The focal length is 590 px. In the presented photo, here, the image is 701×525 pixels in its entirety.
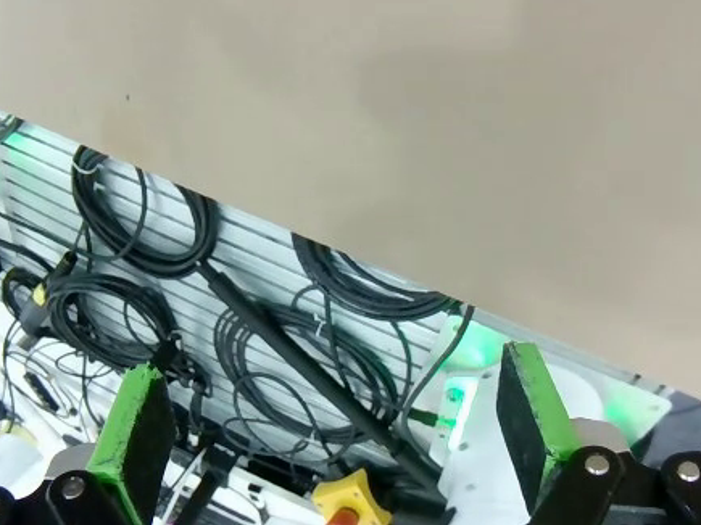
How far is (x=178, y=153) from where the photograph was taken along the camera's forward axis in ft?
1.266

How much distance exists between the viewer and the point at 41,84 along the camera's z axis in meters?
0.417

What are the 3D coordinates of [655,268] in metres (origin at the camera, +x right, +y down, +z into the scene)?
(0.154, 0.004, 0.271)

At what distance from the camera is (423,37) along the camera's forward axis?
264 millimetres

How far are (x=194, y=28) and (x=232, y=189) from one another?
10.9 cm

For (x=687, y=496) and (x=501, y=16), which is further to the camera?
(x=501, y=16)

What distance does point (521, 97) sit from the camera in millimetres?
258

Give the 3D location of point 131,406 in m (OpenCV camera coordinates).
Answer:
(-0.045, 0.031, 0.114)

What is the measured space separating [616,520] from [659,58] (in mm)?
203

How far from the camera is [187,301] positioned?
579 mm

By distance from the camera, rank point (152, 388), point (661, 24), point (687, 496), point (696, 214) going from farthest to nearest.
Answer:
point (696, 214) > point (661, 24) > point (152, 388) > point (687, 496)

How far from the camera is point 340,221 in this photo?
351mm

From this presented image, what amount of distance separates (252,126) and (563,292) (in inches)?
8.02

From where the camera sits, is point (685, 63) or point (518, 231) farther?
point (518, 231)

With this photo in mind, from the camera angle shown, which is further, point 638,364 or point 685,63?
point 638,364

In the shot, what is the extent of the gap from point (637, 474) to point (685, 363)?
9.51 inches

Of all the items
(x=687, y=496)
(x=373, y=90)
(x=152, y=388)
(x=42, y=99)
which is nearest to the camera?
(x=687, y=496)

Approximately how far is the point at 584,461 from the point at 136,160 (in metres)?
0.391

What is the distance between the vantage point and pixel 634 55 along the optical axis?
0.222 m

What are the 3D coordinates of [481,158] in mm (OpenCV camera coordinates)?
(66, -51, 285)

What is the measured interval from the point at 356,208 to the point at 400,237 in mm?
30

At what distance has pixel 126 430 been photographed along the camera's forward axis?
0.107 m

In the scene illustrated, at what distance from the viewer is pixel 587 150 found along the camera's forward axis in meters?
0.256
